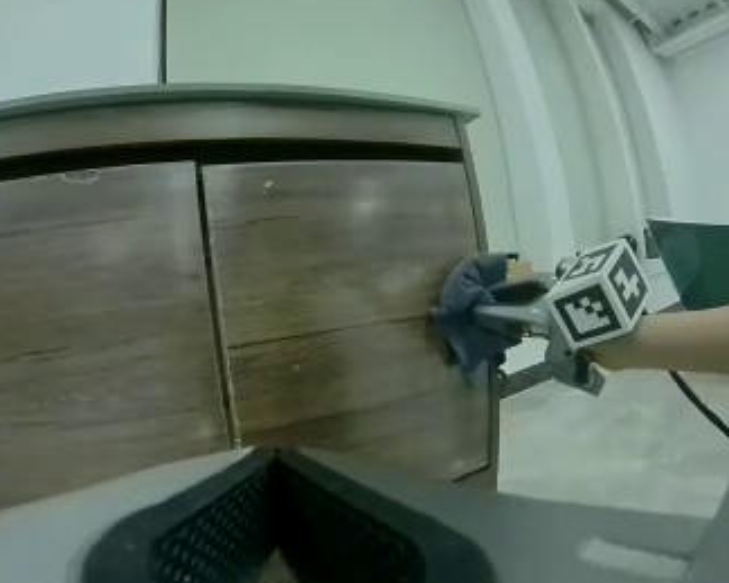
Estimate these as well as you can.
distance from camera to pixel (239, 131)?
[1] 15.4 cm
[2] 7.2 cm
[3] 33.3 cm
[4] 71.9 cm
[3]
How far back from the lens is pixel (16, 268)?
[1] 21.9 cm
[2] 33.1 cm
[1]
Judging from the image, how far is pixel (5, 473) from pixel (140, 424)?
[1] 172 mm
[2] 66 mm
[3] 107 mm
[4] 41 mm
[1]
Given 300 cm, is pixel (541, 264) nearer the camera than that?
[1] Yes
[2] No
[1]
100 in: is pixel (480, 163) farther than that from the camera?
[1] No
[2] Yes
[1]
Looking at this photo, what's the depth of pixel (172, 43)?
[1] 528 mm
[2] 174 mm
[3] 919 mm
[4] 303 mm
[3]
